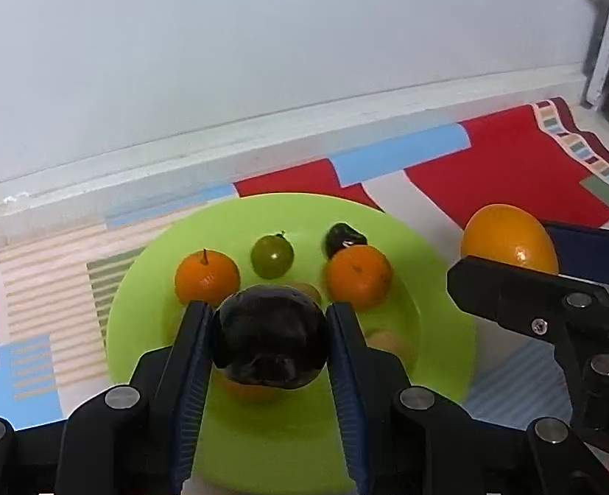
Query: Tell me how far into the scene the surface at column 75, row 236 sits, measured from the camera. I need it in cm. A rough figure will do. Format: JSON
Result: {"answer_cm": 30}
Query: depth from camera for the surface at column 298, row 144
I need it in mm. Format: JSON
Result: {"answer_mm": 360}
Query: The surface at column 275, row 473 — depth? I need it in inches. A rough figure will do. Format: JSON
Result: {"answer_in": 8}
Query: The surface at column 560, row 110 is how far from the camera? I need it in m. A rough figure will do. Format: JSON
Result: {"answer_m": 0.48}
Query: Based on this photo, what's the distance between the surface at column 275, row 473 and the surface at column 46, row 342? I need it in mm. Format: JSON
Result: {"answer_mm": 166}
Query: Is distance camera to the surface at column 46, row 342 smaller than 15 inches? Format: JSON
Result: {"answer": true}
